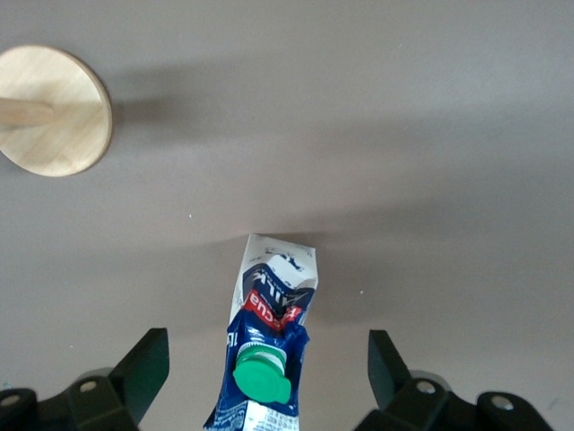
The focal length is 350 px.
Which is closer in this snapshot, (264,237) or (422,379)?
(422,379)

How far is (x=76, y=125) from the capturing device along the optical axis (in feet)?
1.137

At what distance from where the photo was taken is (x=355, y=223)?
384 millimetres

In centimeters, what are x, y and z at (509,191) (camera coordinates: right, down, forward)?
(24.0, -3.0, 37.6)

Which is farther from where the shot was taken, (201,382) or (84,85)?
(201,382)

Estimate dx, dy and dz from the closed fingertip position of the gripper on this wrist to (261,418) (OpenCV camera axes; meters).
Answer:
(-0.008, 0.064, 0.054)

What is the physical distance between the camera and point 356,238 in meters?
0.389

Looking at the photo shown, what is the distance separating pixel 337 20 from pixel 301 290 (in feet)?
0.841

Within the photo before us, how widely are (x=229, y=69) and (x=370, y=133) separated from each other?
0.157m

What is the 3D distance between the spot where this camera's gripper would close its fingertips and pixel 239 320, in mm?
52

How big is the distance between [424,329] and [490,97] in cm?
27.0

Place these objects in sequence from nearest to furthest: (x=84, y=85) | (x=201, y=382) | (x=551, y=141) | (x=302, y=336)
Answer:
(x=302, y=336) < (x=84, y=85) < (x=551, y=141) < (x=201, y=382)

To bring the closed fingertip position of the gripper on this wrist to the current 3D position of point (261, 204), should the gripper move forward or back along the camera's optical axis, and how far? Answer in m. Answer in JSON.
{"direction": "forward", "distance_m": 0.214}

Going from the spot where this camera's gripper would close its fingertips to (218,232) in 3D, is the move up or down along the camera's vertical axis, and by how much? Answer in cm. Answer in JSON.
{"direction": "up", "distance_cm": 4.8}

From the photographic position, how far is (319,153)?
1.196 ft

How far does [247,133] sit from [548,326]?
16.75 inches

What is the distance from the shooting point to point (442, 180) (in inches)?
14.67

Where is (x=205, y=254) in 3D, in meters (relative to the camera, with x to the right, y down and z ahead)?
(-0.095, 0.040, 0.393)

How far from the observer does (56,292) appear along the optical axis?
40.5 centimetres

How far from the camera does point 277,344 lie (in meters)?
0.212

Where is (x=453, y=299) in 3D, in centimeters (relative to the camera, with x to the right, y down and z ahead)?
(19.4, 9.5, 41.0)

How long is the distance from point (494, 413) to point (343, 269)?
307mm

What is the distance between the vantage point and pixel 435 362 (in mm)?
433

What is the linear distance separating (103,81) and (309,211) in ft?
0.813

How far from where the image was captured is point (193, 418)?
456 mm

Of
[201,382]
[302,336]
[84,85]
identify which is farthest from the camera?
[201,382]

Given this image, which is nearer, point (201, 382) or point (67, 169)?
point (67, 169)
